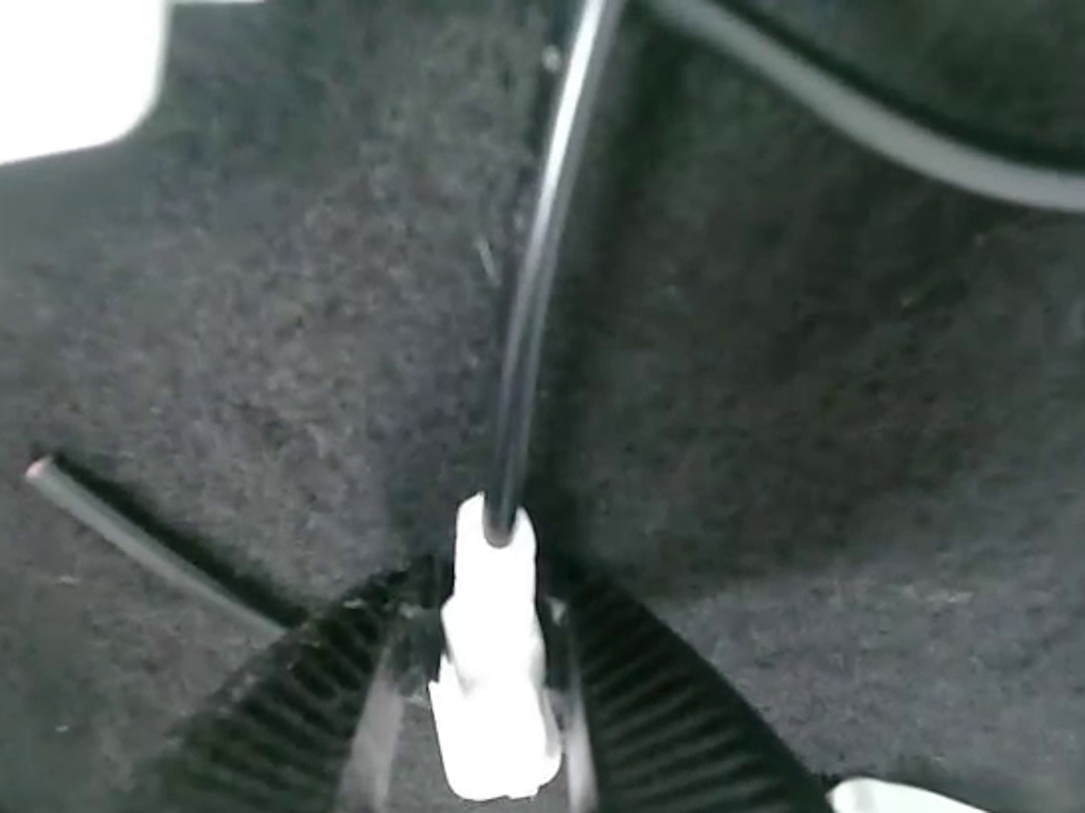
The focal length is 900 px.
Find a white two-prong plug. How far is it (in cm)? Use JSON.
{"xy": [494, 685], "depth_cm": 11.7}
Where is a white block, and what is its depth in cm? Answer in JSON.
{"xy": [0, 78], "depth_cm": 5.3}
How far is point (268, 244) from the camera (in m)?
0.086
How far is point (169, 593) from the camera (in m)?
0.122
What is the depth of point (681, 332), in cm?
9.3
